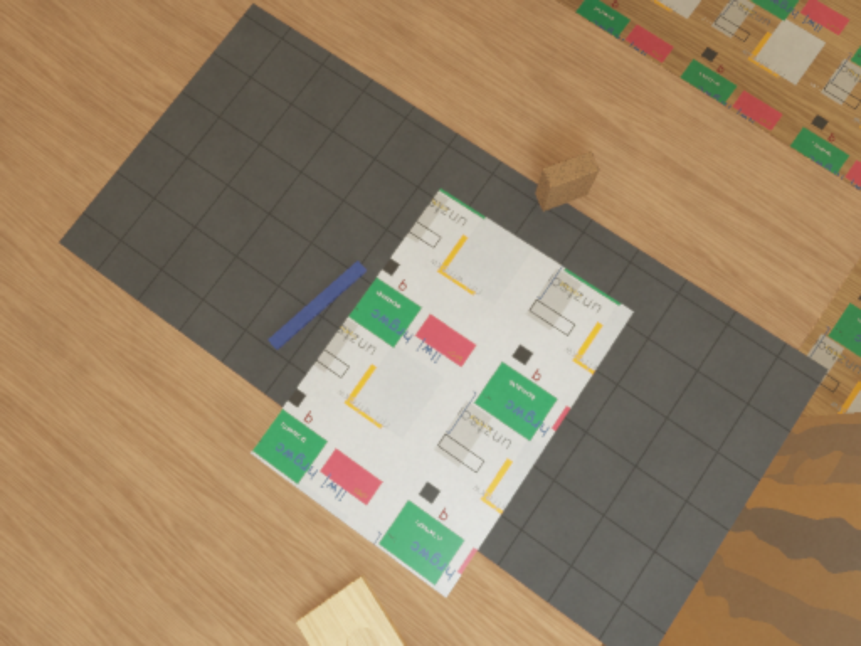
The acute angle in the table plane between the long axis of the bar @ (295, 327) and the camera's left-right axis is 42°.
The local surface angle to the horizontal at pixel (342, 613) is 0°.
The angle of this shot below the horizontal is 79°.
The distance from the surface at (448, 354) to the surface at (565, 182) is 0.180 metres.
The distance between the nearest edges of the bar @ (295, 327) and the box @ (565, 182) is 0.172 metres.
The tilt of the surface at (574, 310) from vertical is 90°.
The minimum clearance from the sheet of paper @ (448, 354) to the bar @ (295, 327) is 0.011 metres.
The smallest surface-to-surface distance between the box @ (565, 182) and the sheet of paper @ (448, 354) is 0.034 metres.
